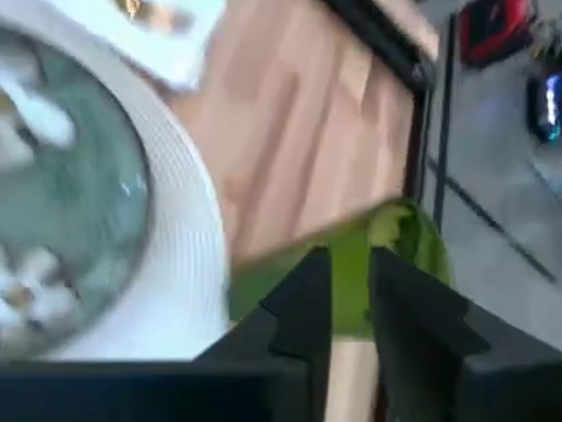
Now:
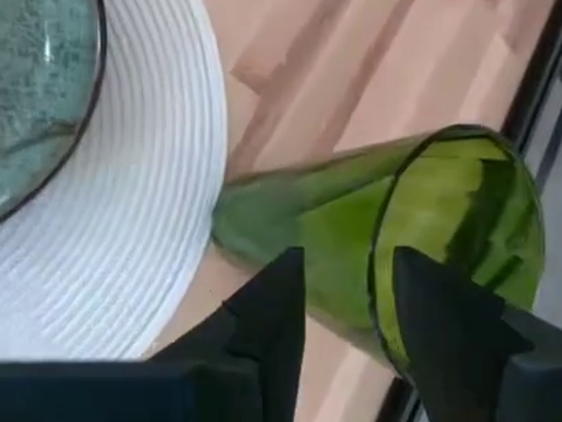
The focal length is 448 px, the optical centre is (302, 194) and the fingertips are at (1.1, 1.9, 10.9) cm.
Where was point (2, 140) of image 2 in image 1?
[93, 260]
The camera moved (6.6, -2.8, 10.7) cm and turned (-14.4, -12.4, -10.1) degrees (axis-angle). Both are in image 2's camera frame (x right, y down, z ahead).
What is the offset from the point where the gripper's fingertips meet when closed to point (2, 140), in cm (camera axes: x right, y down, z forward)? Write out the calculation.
Same point in image 1: (93, 260)
Lens distortion: small
Corrected for the turn = (93, 260) rotated by (14.4, 12.4, 10.1) degrees = (203, 119)
Parallax in x = 203 - 2 = 201 px
Pixels from centre = 203 - 302 = -99 px
Depth = (focal length * move right - pixels from centre * move ahead) / parallax = (448 * 6.6 - (-99) * 10.7) / 201 = (2956.8 - (-1059.3)) / 201 = 4016.1 / 201 = 20.0 cm
Right of the camera ~ -13.6 cm
Down from the camera ~ -2.4 cm
From the fingertips = (right, down, depth) - fingertips = (-13.6, -2.4, 20.0) - (1.1, 1.9, 10.9) = (-14.7, -4.3, 9.1) cm
Between the fingers? no
